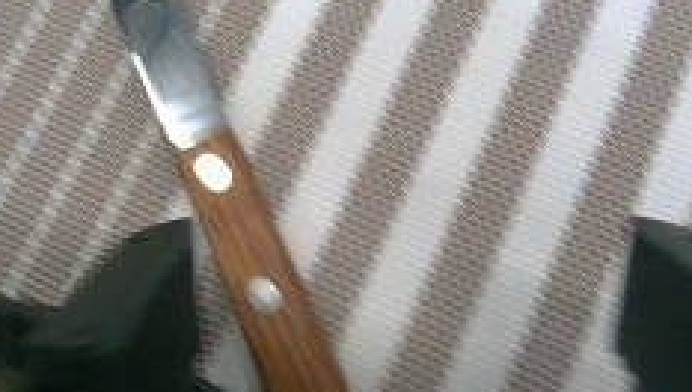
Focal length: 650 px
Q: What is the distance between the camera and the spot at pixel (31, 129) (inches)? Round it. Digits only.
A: 6
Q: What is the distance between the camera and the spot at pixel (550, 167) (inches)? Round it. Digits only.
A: 5
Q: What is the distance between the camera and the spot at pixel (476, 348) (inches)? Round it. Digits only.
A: 5
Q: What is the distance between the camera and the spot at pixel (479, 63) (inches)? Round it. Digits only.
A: 6
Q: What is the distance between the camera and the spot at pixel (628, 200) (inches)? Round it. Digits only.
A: 5
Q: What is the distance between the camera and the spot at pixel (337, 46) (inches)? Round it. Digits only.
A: 6
